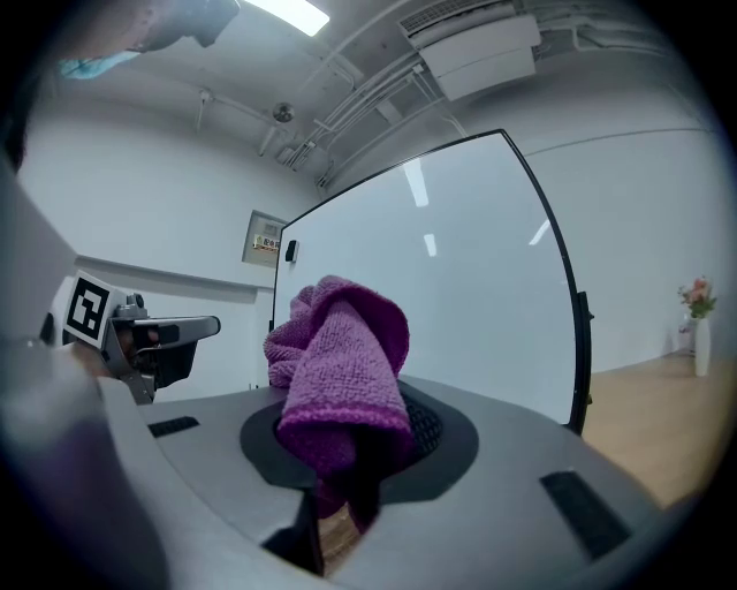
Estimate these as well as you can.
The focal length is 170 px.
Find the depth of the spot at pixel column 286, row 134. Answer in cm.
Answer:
About 144.5 centimeters
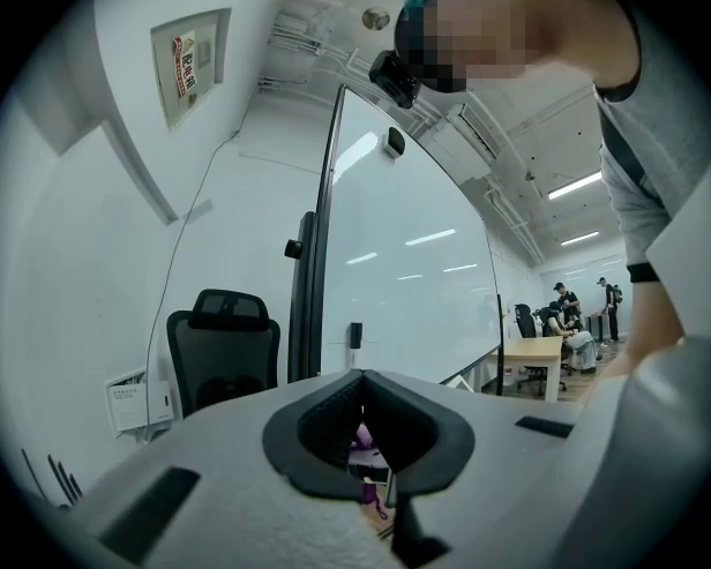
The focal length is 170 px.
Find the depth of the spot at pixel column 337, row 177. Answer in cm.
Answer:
About 29.4 centimeters
